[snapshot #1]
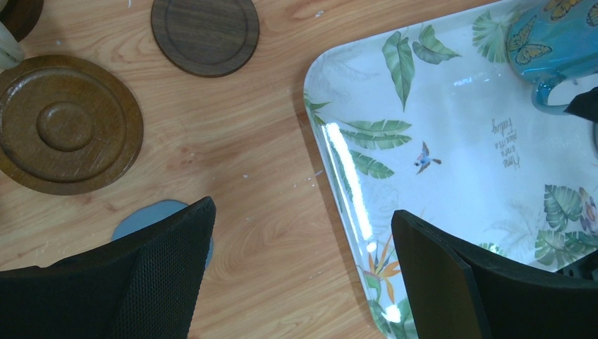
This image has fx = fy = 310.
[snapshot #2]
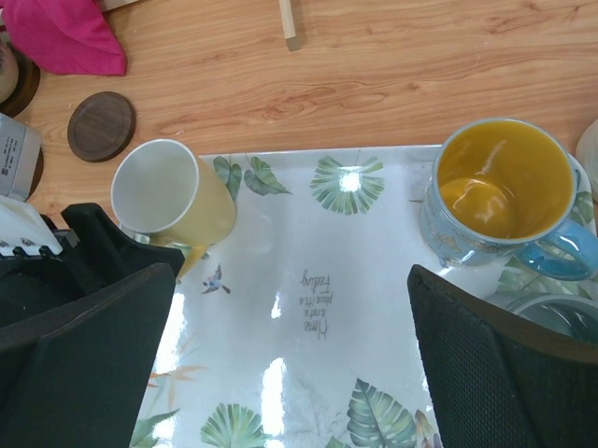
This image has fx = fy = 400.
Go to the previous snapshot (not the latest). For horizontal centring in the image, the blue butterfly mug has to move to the left.
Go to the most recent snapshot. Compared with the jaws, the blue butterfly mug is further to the right in the image.
